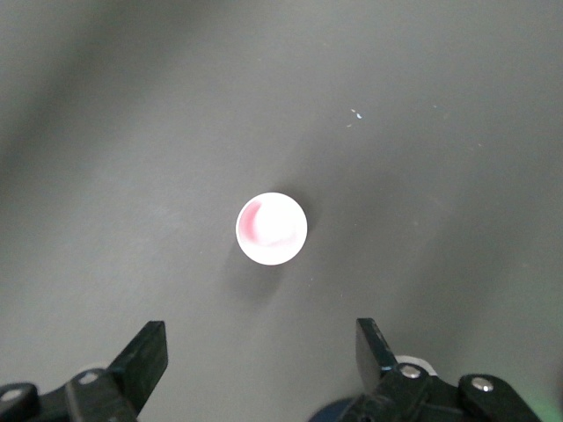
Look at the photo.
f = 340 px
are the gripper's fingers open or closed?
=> open
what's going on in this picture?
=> a robot gripper with two black fingers is over a plain grey surface with a small round white and pinkish object on it.
Between pixel x=84, y=410 and the pink cup @ x=271, y=229, how far is it, in centimeters? Number only.
=> 31.7
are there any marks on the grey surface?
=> a few small white specks
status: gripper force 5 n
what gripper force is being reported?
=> the gripper force is 5 n.
